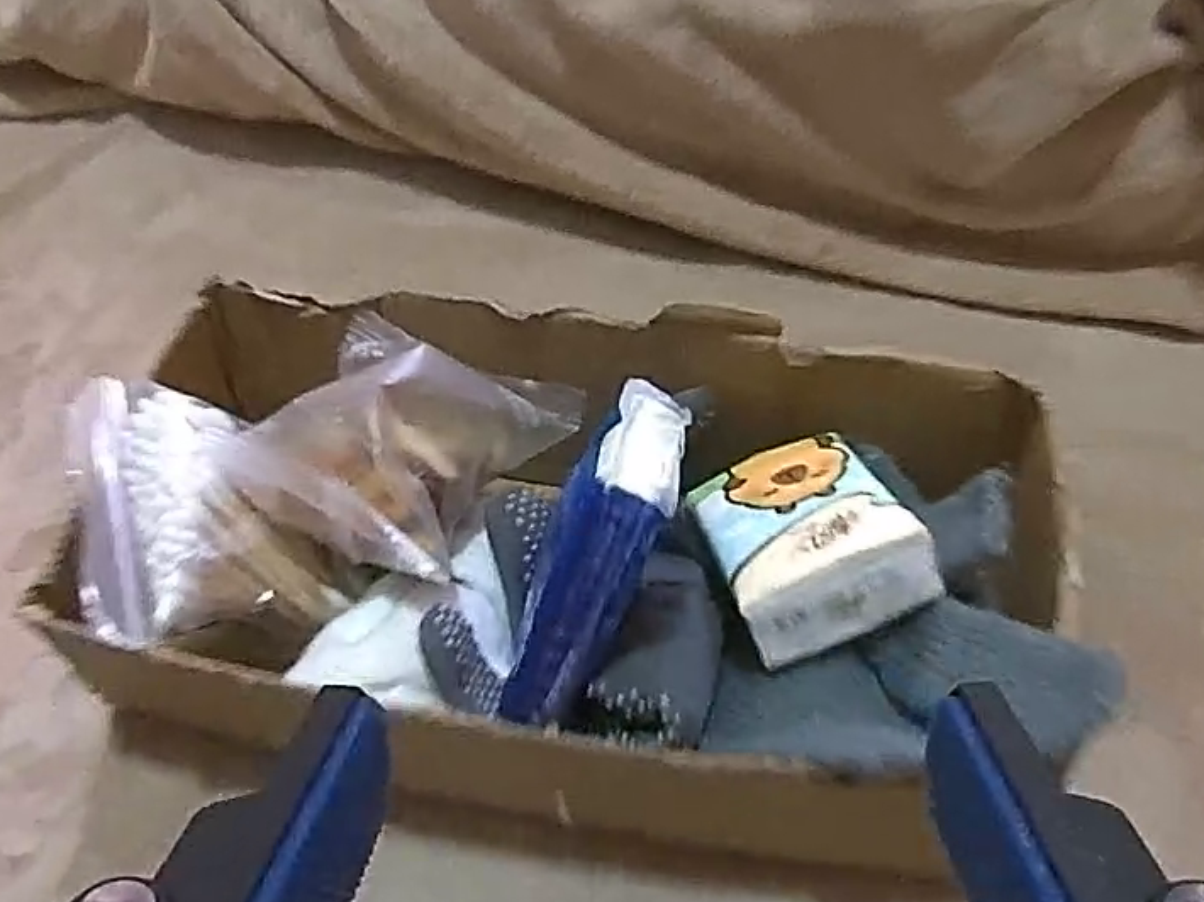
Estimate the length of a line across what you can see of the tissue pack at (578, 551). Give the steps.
Physical span ~ 2.2 cm
Edges: (545, 536), (640, 581)
Apparent span = sqrt((640 - 545)**2 + (581 - 536)**2) = 105 px
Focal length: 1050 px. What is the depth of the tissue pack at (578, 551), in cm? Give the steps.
Distance = focal length * physical span / apparent span = 1050 * 2.2 / 105 = 22.0 cm
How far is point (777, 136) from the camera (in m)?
0.39
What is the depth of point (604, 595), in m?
0.22
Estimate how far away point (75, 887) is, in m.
0.24
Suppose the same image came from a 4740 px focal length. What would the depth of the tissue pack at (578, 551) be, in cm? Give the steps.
Distance = focal length * physical span / apparent span = 4740 * 2.2 / 105 = 99.3 cm
